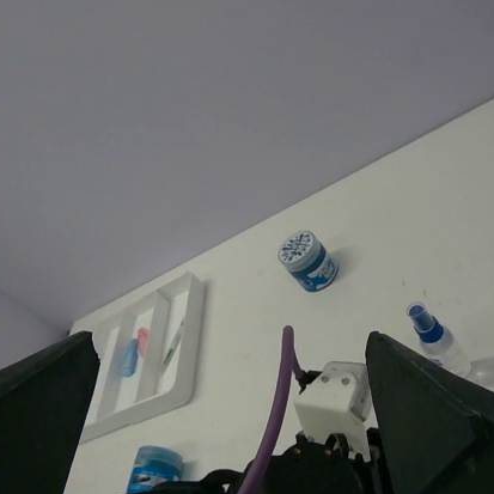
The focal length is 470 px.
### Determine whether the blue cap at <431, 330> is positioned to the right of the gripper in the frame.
yes

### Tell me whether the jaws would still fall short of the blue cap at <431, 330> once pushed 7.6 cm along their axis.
yes

